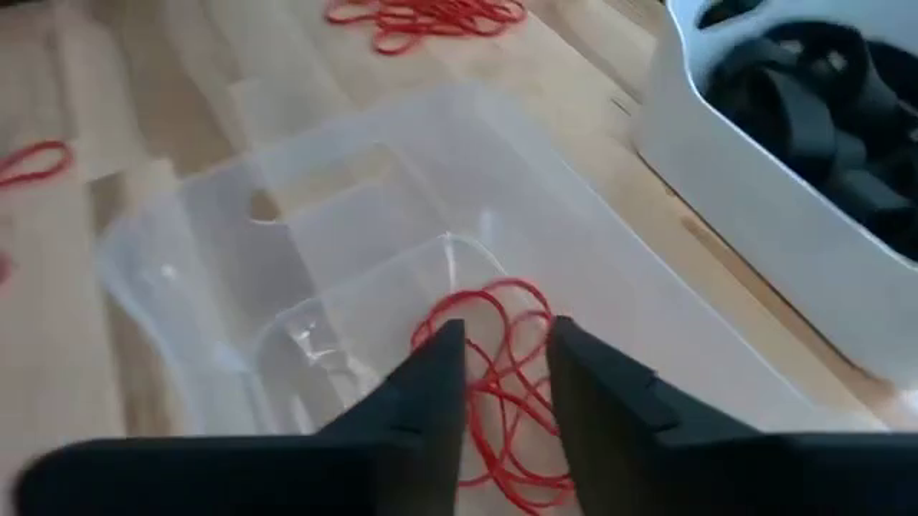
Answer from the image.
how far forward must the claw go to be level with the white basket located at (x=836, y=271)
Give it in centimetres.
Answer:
7.5
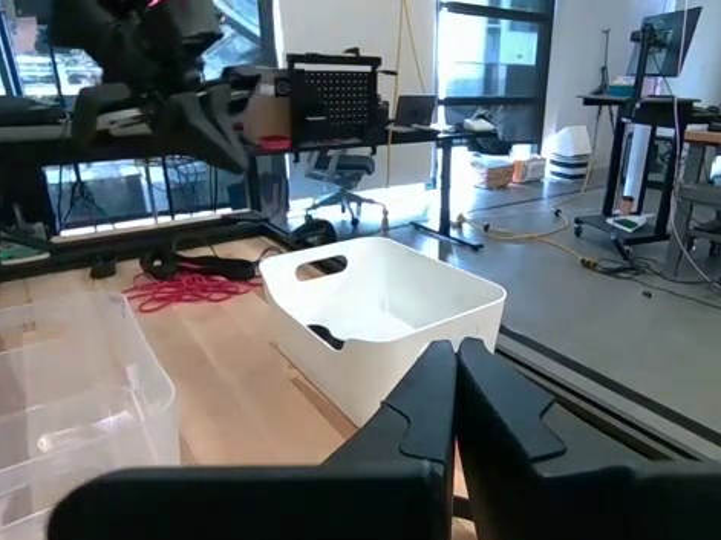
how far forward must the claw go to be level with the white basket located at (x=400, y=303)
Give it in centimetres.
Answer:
37.4
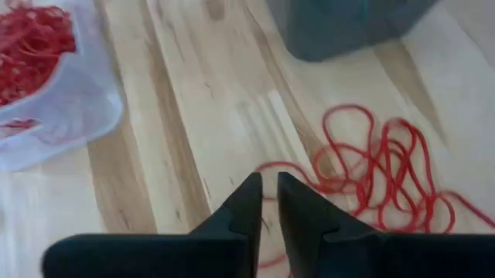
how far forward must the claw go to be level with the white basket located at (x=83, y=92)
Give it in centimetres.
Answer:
8.2
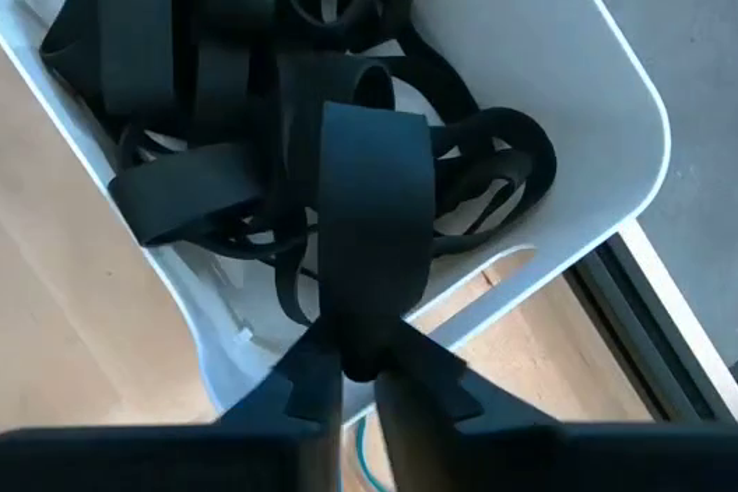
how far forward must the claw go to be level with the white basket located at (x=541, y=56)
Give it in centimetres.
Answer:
5.2
